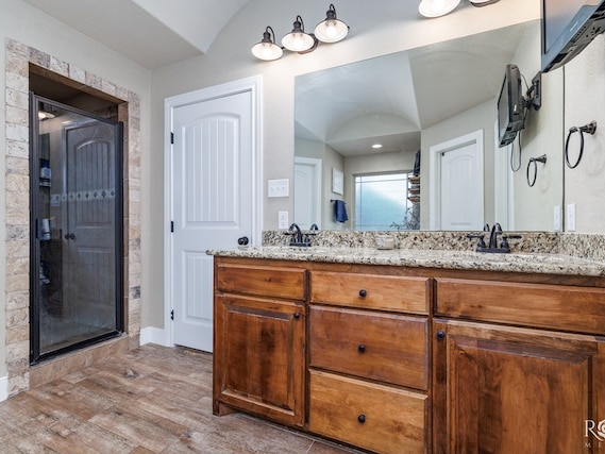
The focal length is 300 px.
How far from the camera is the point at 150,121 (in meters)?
2.83

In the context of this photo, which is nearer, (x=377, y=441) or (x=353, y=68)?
(x=377, y=441)

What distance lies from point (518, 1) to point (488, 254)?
4.49 feet

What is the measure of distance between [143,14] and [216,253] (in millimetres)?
1773

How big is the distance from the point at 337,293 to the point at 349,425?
0.57 m

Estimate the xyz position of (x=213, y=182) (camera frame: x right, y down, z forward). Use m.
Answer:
(-0.72, -0.37, 2.51)

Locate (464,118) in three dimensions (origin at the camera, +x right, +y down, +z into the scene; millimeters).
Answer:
(931, -624, 1704)

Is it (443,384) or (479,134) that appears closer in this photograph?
(443,384)

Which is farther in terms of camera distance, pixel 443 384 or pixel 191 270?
pixel 191 270

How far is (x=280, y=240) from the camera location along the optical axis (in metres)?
2.22

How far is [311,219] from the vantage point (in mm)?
2128

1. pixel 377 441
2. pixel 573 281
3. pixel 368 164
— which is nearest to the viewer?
pixel 573 281

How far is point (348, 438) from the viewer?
132 cm

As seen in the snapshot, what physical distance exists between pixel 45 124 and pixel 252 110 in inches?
56.6

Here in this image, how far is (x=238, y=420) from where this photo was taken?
1.64m

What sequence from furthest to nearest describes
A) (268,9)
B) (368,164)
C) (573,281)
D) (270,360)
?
(268,9)
(368,164)
(270,360)
(573,281)

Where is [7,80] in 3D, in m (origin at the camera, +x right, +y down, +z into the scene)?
(-1.80, -0.90, 1.93)

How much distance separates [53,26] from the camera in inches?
86.1

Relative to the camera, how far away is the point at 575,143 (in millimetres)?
1289

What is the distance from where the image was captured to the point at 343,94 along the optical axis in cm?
204

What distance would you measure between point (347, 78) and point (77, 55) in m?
2.02

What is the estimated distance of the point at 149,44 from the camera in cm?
245

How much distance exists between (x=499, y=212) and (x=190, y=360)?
2.39m
